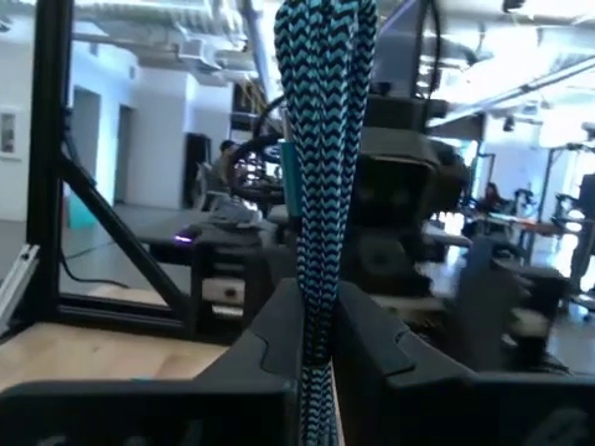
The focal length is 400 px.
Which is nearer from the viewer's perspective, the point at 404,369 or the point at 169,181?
the point at 404,369

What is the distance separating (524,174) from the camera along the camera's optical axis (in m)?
4.899

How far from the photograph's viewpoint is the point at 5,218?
4391mm

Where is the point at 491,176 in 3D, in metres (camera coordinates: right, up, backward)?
(2.332, 0.559, -4.951)

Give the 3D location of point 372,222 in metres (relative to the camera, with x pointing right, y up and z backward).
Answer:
(0.042, 0.000, -0.232)

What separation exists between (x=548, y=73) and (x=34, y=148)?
529.6 centimetres

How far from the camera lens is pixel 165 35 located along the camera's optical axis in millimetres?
4752

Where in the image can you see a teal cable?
[321,149]

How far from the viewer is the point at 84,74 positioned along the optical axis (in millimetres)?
4807

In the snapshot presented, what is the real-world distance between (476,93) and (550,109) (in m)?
0.879

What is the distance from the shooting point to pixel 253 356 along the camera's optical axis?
6.5 cm

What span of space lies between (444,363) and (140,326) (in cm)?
55.6

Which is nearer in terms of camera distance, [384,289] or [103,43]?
[384,289]

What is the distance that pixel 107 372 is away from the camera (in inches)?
17.45

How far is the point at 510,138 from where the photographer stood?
491.5 cm

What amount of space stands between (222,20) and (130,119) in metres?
1.709

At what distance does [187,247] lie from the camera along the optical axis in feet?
2.854

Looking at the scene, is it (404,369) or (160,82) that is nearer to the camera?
(404,369)
